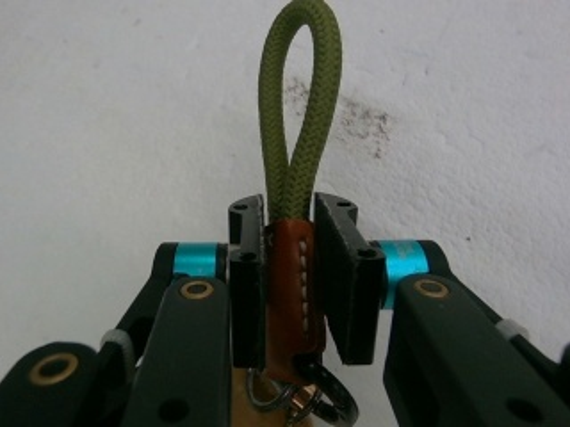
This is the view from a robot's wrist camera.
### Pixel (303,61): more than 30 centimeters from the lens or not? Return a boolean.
False

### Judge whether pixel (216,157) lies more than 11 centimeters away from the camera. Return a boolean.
True

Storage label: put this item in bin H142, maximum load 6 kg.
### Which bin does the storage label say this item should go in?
The label says it should go in bin H142.

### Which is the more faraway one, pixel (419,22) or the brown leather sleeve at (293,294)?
pixel (419,22)

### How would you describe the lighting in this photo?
The lighting is soft and rather dim, without any harsh shadows.

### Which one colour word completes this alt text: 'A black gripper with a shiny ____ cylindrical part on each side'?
Blue

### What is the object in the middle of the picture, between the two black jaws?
It is a keyring with a looped green braided cord and a stitched brown leather sleeve.

